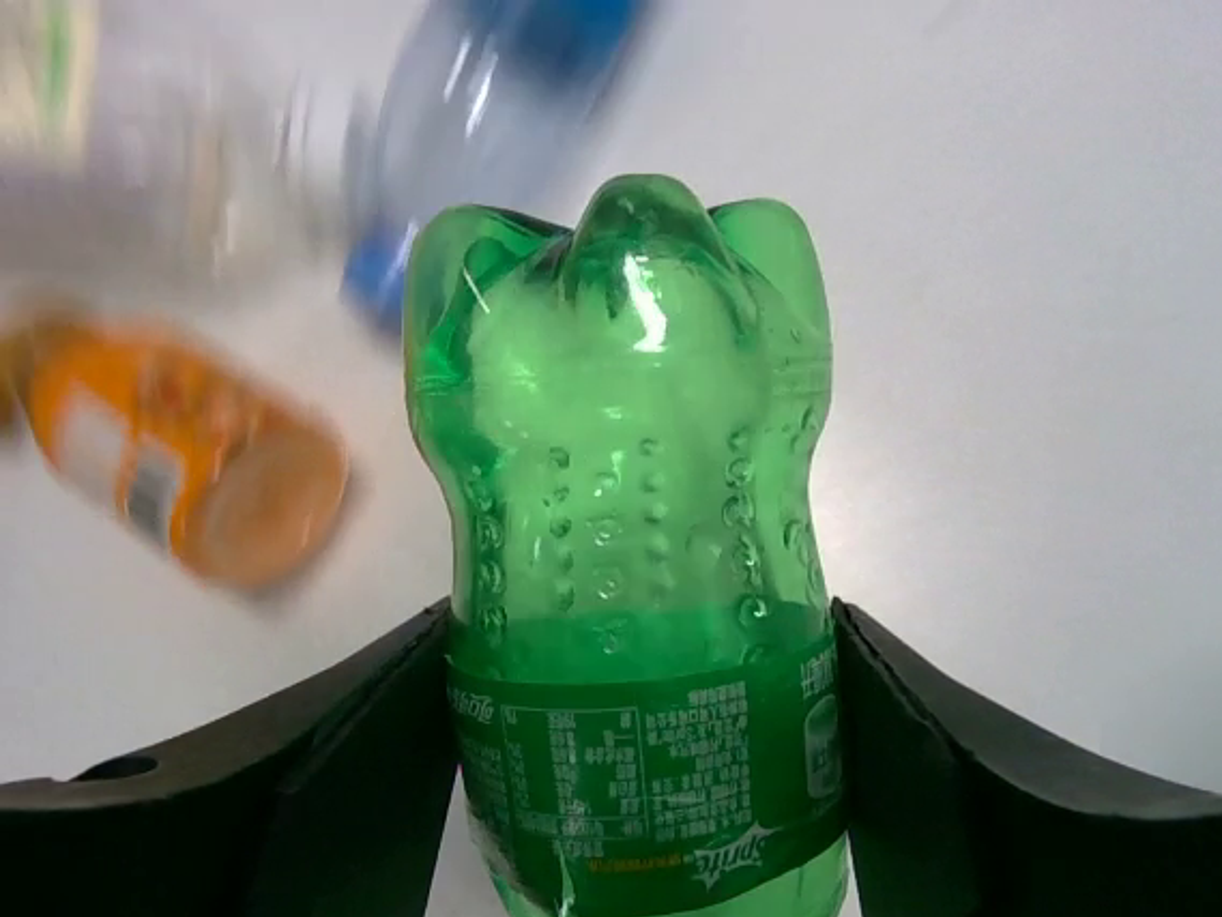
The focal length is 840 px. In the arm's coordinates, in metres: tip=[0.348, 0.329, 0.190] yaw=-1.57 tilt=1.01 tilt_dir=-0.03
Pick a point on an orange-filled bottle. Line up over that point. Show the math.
Orange-filled bottle: at (230, 477)
Going straight down, the gripper lands at: (652, 621)
Gap right in the image: about -0.127 m
Gap up in the image: about 0.042 m
Image right, in the arm's axes = (cos(yaw), sin(yaw)) = (cos(-1.57), sin(-1.57)) = (0.001, -1.000)
Image up, in the arm's axes = (-sin(yaw), cos(yaw)) = (1.000, 0.001)
Move = gap right * image right + gap up * image up = -0.127 * (0.001, -1.000) + 0.042 * (1.000, 0.001) = (0.042, 0.127) m
Target = tip + move = (0.348, 0.329) + (0.042, 0.127) = (0.390, 0.456) m
Distance to move = sqrt(0.042^2 + 0.127^2) = 0.134 m
Lined up to begin with (within 0.02 m)? 0.134 >= 0.02, so no
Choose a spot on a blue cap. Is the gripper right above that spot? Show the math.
Blue cap: at (374, 273)
Going straight down, the gripper lands at: (652, 621)
Gap right in the image: about -0.094 m
Gap up in the image: about 0.115 m
Image right, in the arm's axes = (cos(yaw), sin(yaw)) = (cos(-1.57), sin(-1.57)) = (0.001, -1.000)
Image up, in the arm's axes = (-sin(yaw), cos(yaw)) = (1.000, 0.001)
Move = gap right * image right + gap up * image up = -0.094 * (0.001, -1.000) + 0.115 * (1.000, 0.001) = (0.115, 0.094) m
Target = tip + move = (0.348, 0.329) + (0.115, 0.094) = (0.463, 0.423) m
Distance to move = sqrt(0.115^2 + 0.094^2) = 0.149 m
Lined up (within 0.02 m)? 0.149 >= 0.02, so no
